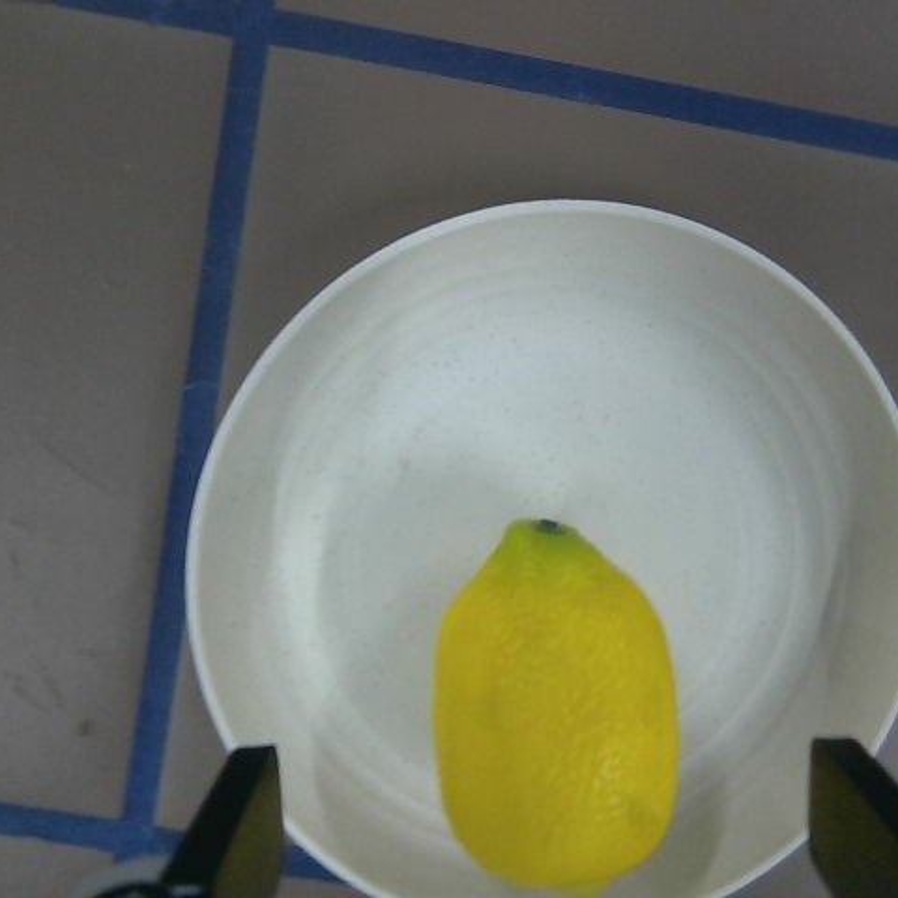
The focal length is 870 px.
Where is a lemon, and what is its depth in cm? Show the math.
Location: (556, 730)
Opposite edges: (433, 707), (674, 707)
Span in pixels = 674 - 433 = 241 px
Actual span ≈ 5.8 cm
Depth = focal length · actual span / span in pixels = 870 · 5.8 / 241 = 20.9 cm
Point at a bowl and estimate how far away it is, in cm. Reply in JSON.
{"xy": [607, 369], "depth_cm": 24.9}
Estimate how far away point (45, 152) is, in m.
0.241
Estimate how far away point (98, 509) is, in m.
0.250
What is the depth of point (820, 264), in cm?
25.2
